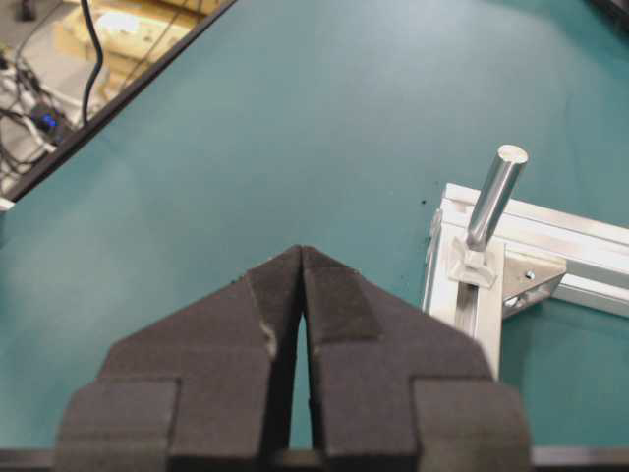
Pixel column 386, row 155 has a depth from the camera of 365 mm.
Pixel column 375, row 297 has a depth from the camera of 107 mm.
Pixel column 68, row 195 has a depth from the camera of 313 mm.
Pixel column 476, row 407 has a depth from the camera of 75 mm.
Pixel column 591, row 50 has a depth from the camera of 481 mm.
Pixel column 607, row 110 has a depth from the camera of 428 mm.
